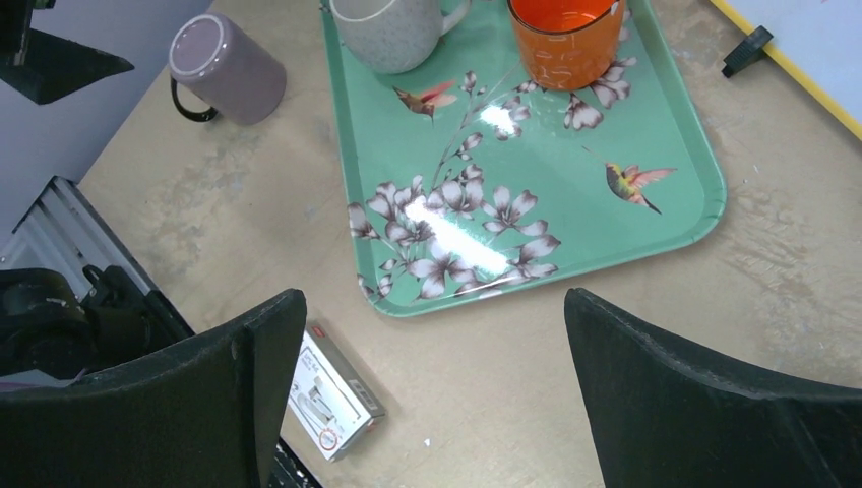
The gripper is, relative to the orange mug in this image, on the left.
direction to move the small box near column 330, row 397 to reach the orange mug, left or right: right
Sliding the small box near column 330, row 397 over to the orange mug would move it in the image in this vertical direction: up.
